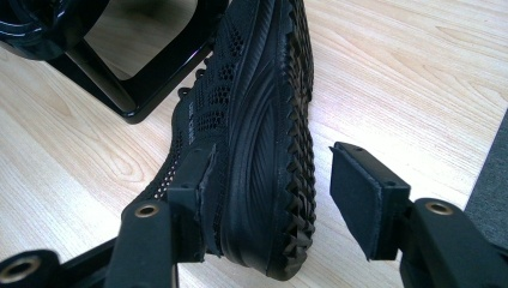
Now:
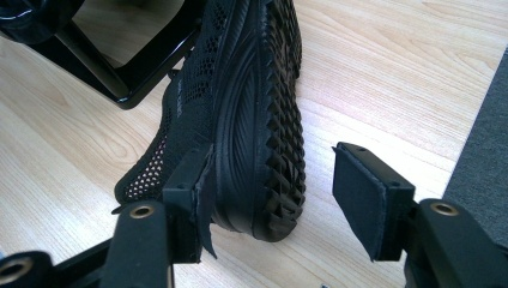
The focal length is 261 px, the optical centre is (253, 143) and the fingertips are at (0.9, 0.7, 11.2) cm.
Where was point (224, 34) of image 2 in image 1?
[241, 61]
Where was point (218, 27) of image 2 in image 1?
[235, 53]
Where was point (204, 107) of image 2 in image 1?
[219, 139]
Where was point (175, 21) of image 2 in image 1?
[185, 32]
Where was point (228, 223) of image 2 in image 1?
[240, 261]
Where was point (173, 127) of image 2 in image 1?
[184, 154]
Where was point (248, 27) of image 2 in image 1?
[267, 56]
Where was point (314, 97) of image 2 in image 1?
[325, 121]
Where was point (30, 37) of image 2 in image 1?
[39, 55]
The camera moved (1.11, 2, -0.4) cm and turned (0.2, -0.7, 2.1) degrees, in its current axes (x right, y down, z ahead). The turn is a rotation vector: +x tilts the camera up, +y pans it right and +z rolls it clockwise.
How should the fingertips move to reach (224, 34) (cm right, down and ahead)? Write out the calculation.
Match in image 1: (241, 61)
Lens distortion: small
Without the rotation = (241, 61) rotated by (-0.2, 0.7, -2.1) degrees = (241, 62)
Shift in y = 62 - 34 = 28 px
Pixels from centre = 62 - 143 = -81 px
Depth = (focal length * move down - pixels from centre * move ahead) / shift = (261 * 2 - (-81) * (-0.4)) / 28 = (522 - 32.4) / 28 = 489.6 / 28 = 17.5 cm
Right of the camera = (x - centre x) * depth / focal length = (224 - 253) * 17.5 / 261 = -1.9 cm
Down from the camera = (y - centre y) * depth / focal length = (34 - 143) * 17.5 / 261 = -7.3 cm
Offset = (right, down, depth) - fingertips = (-1.9, -7.3, 17.5) - (0.9, 0.7, 11.2) = (-2.8, -8.0, 6.3) cm
Between the fingers? no
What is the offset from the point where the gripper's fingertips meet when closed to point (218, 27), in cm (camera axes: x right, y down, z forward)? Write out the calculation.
Match in image 1: (235, 53)
Lens distortion: small
Without the rotation = (235, 53) rotated by (-0.2, 0.7, -2.1) degrees = (235, 55)
Shift in y = 55 - 27 = 28 px
Pixels from centre = 55 - 143 = -88 px
Depth = (focal length * move down - pixels from centre * move ahead) / shift = (261 * 2 - (-88) * (-0.4)) / 28 = (522 - 35.2) / 28 = 486.8 / 28 = 17.4 cm
Right of the camera = (x - centre x) * depth / focal length = (218 - 253) * 17.4 / 261 = -2.3 cm
Down from the camera = (y - centre y) * depth / focal length = (27 - 143) * 17.4 / 261 = -7.7 cm
Offset = (right, down, depth) - fingertips = (-2.3, -7.7, 17.4) - (0.9, 0.7, 11.2) = (-3.2, -8.4, 6.2) cm
Between the fingers? no
